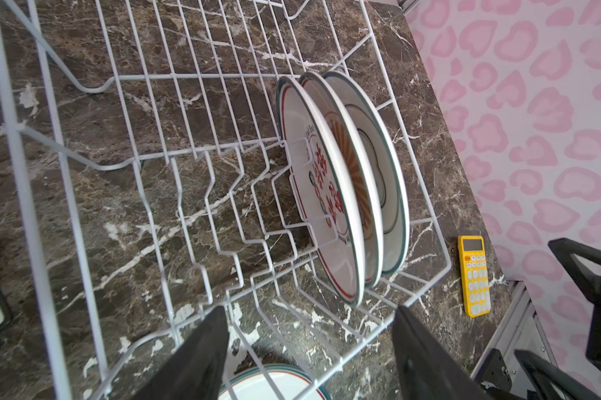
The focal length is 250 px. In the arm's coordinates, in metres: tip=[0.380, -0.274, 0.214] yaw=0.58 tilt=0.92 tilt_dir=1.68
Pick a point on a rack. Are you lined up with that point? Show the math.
Rack: at (282, 280)
Where the gripper would land if lowered straight down: (205, 287)
Offset right in the image ≈ 0.087 m
Offset up in the image ≈ 0.003 m
Image right, in the arm's axes = (cos(yaw), sin(yaw)) = (cos(0.58), sin(0.58)) = (0.836, 0.548)
Image up, in the arm's axes = (-sin(yaw), cos(yaw)) = (-0.548, 0.836)
Move = offset right * image right + offset up * image up = 0.087 * (0.836, 0.548) + 0.003 * (-0.548, 0.836) = (0.071, 0.050) m
New position = tip + move = (0.380, -0.274) + (0.071, 0.050) = (0.451, -0.224) m
Distance to move = sqrt(0.071^2 + 0.050^2) = 0.087 m
Lined up (within 0.02 m)? 0.087 >= 0.02, so no
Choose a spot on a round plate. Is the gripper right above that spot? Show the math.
Round plate: at (376, 138)
Where the gripper would land if lowered straight down: (205, 287)
Offset right in the image ≈ 0.070 m
Offset up in the image ≈ 0.098 m
Image right, in the arm's axes = (cos(yaw), sin(yaw)) = (cos(0.58), sin(0.58)) = (0.836, 0.548)
Image up, in the arm's axes = (-sin(yaw), cos(yaw)) = (-0.548, 0.836)
Move = offset right * image right + offset up * image up = 0.070 * (0.836, 0.548) + 0.098 * (-0.548, 0.836) = (0.005, 0.120) m
New position = tip + move = (0.380, -0.274) + (0.005, 0.120) = (0.385, -0.154) m
Distance to move = sqrt(0.005^2 + 0.120^2) = 0.120 m
Lined up (within 0.02 m)? 0.120 >= 0.02, so no
